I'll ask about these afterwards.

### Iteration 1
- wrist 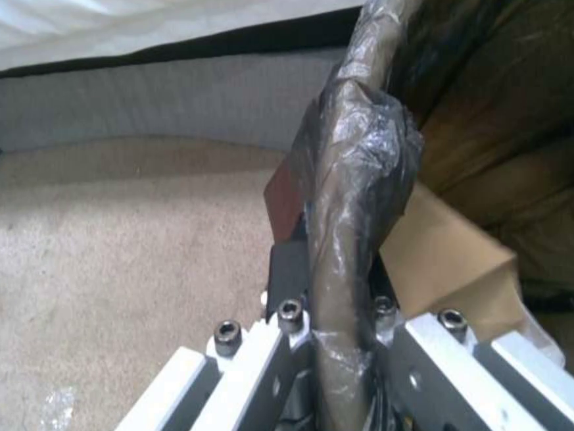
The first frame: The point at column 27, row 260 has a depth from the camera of 614 mm.

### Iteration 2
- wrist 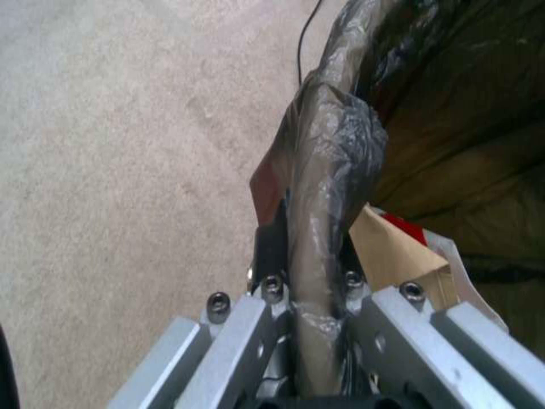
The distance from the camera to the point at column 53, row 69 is 731 mm.
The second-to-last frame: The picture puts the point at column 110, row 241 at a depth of 619 mm.
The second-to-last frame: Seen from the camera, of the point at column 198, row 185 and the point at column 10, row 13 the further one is the point at column 198, row 185.
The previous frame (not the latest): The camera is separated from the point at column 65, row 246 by 623 mm.
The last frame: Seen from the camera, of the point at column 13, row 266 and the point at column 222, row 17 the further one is the point at column 222, row 17.
